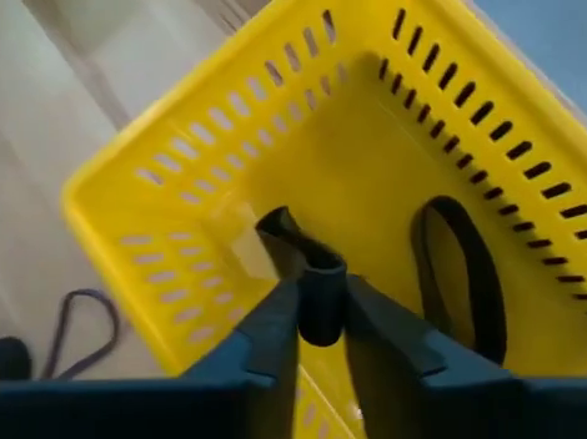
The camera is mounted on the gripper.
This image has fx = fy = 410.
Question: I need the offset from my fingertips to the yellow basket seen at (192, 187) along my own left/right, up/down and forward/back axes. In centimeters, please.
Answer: left by 4.3, up by 1.8, forward by 4.2

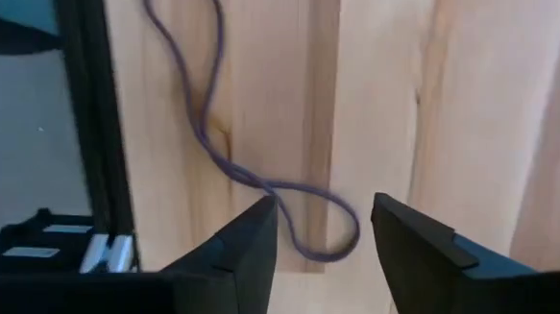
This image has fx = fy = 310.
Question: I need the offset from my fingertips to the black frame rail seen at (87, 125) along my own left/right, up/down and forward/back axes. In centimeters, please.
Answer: left by 10.4, up by 1.9, forward by 3.6

